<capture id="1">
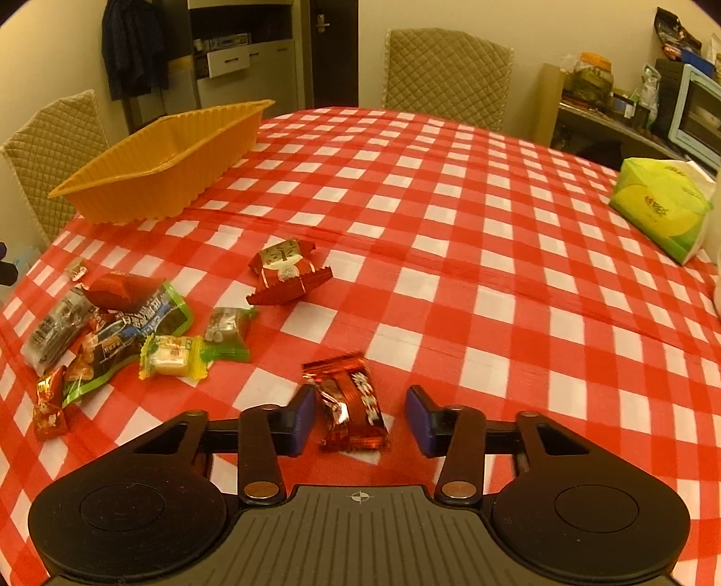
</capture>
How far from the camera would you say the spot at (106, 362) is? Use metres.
approximately 0.170m
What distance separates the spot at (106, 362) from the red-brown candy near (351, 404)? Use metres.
approximately 0.159m
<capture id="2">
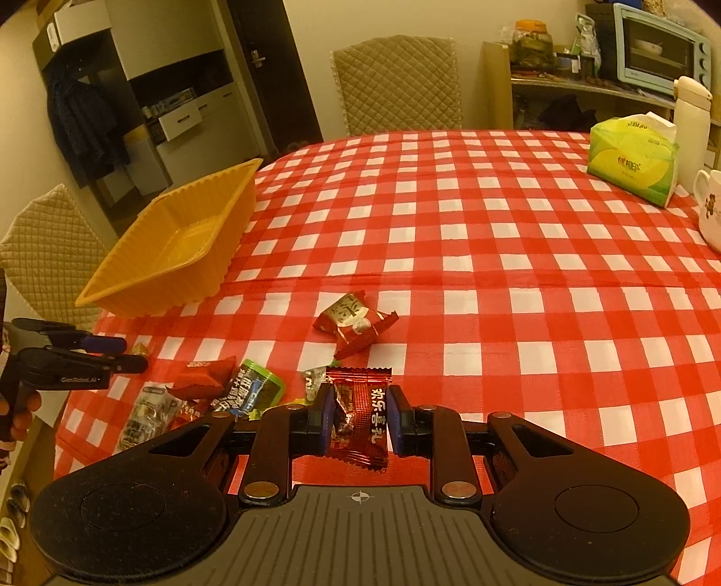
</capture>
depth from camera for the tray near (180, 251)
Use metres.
approximately 0.455m
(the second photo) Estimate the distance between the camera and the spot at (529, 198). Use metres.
approximately 0.361m
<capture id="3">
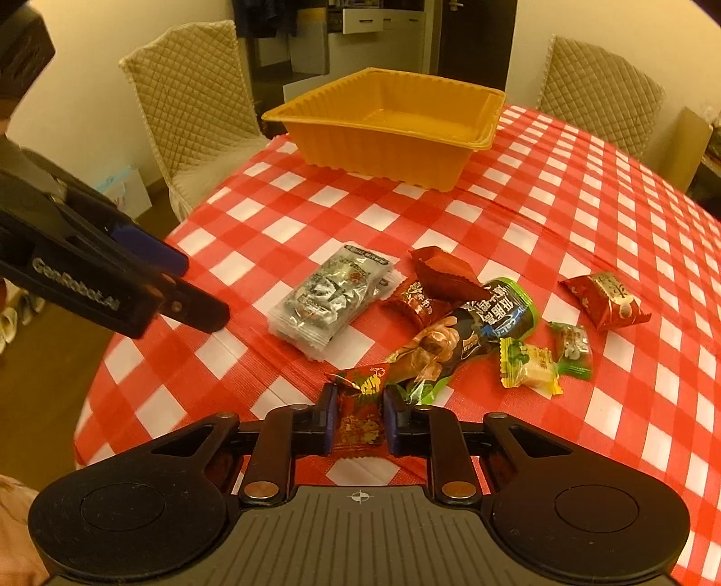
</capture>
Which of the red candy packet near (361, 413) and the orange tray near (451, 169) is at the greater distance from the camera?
the orange tray
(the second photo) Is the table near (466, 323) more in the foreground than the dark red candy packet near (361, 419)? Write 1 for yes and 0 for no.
0
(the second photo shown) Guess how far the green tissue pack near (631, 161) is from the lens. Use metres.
approximately 0.303m
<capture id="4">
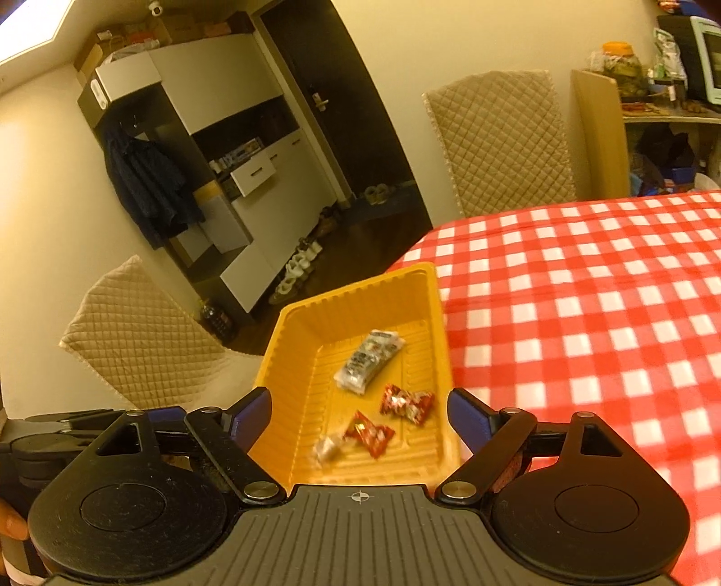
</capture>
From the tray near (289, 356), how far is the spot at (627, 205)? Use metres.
approximately 0.589m
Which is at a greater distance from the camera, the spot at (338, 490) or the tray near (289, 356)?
the tray near (289, 356)
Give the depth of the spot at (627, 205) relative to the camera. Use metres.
approximately 0.414m
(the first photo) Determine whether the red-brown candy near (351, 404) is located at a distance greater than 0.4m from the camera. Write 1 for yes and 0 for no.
0
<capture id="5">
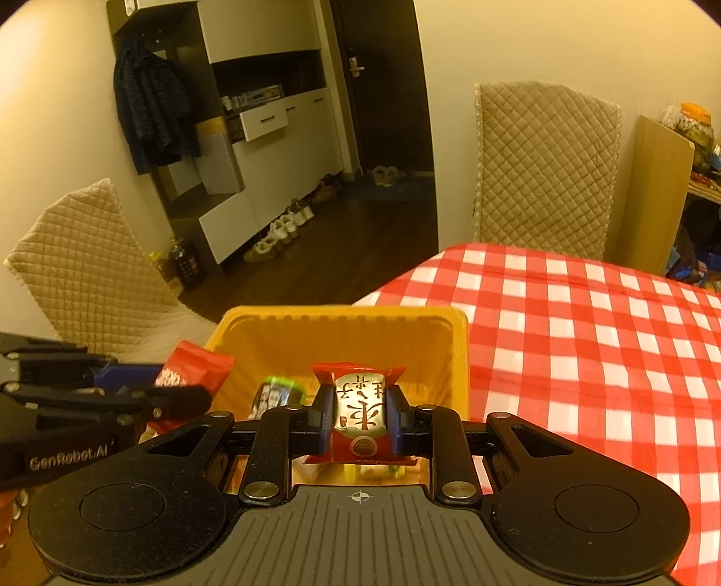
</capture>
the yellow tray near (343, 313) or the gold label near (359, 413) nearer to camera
the gold label
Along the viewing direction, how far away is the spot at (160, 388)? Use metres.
approximately 0.147m
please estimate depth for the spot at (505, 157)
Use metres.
approximately 0.822m
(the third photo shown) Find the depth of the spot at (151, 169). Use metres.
approximately 1.668m
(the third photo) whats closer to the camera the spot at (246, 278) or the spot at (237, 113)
the spot at (246, 278)
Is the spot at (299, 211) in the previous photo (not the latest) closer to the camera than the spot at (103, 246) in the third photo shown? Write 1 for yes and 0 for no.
0
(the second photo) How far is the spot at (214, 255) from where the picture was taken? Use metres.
approximately 0.324m
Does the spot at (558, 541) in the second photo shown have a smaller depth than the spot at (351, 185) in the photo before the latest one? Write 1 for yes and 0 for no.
1
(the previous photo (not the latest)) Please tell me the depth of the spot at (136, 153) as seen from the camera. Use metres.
approximately 1.567m
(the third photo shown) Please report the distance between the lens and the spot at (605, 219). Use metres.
approximately 0.298m
